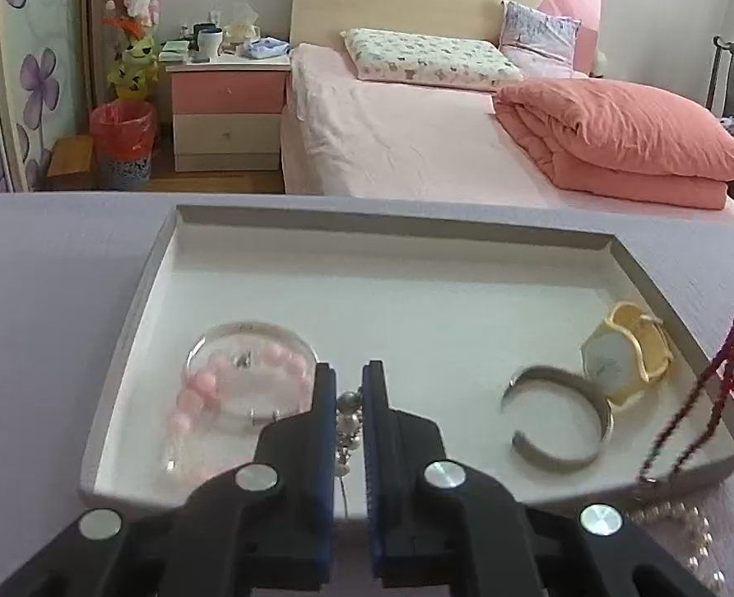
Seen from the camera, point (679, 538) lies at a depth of 20.2 cm.
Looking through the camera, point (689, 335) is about 27.7 cm away.
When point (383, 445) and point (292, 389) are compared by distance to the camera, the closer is point (383, 445).
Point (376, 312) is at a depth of 30.7 cm.
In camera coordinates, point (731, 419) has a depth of 23.1 cm.
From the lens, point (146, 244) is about 33.1 cm away.
